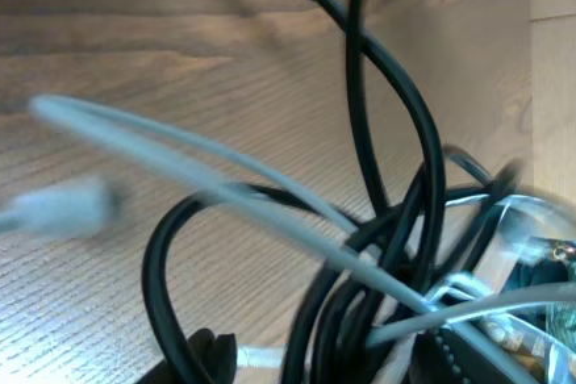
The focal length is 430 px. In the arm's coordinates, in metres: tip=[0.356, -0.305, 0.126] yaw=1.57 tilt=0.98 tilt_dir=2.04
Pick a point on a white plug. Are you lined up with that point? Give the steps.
White plug: pixel (62, 212)
Spot straight below the gripper: (65, 267)
Error right in the picture: about -0.001 m
Error up in the picture: about 0.023 m
Picture right, in the arm's axes = (cos(yaw), sin(yaw)) = (cos(1.57), sin(1.57)) = (0.001, 1.000)
Picture up, in the arm's axes = (-sin(yaw), cos(yaw)) = (-1.000, 0.001)
Move = error right * picture right + error up * picture up = -0.001 * (0.001, 1.000) + 0.023 * (-1.000, 0.001) = (-0.023, -0.001) m
New position = tip + move = (0.356, -0.305) + (-0.023, -0.001) = (0.333, -0.306) m
Distance to move = sqrt((-0.023)^2 + (-0.001)^2) = 0.023 m
Lined up (within 0.02 m)? 0.023 >= 0.02, so no
